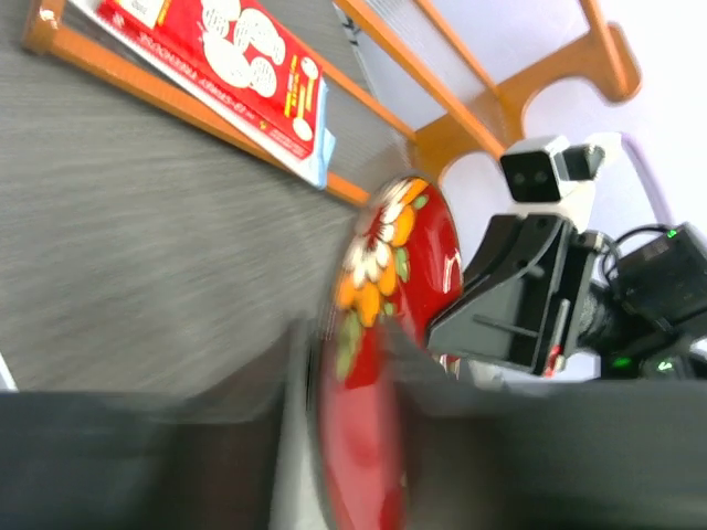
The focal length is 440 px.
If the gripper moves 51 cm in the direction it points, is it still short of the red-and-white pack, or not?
No.
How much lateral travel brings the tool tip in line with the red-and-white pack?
10.3 cm to the left.
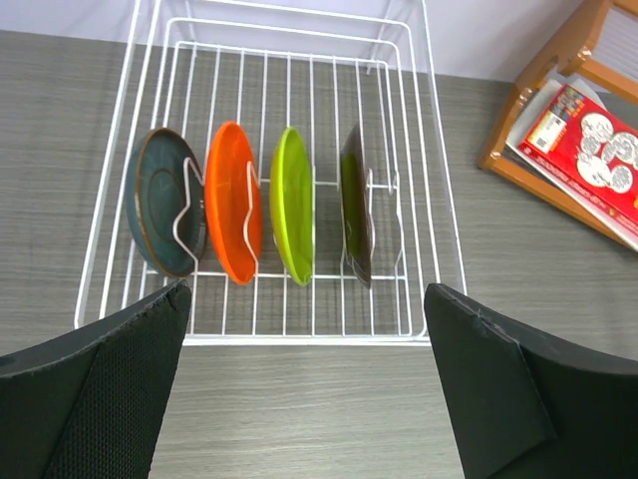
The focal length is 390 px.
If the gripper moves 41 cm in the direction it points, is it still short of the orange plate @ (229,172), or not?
No.
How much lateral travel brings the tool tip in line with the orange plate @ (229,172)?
7.6 cm to the left.
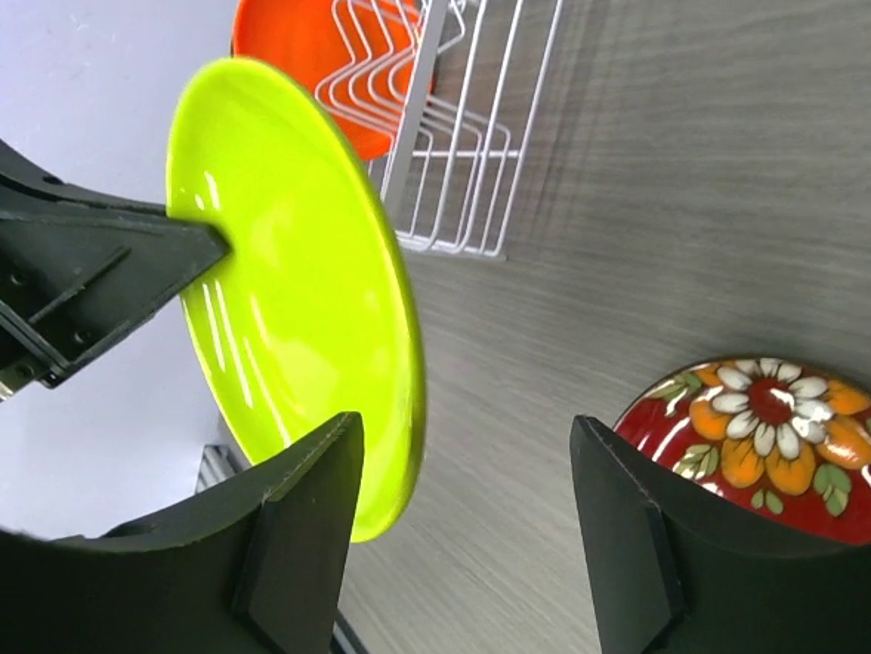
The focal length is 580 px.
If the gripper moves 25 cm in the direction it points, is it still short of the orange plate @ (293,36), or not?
Yes.
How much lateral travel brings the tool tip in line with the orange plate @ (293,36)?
13.5 cm to the left.
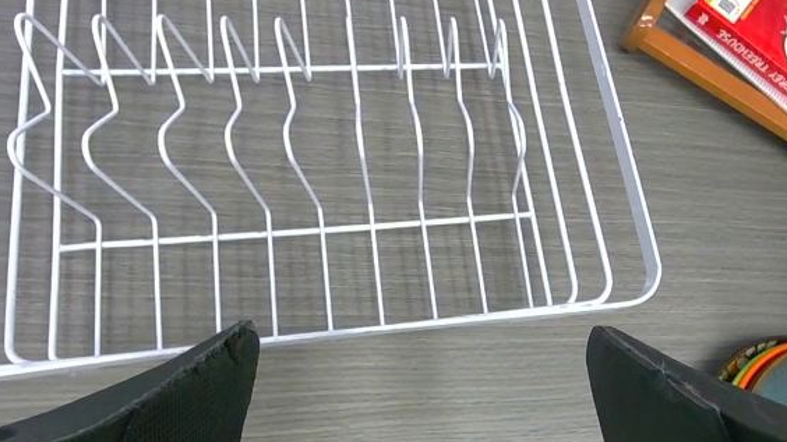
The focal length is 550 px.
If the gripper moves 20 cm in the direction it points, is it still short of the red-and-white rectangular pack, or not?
Yes.
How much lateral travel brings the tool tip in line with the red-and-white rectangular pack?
27.3 cm to the right.
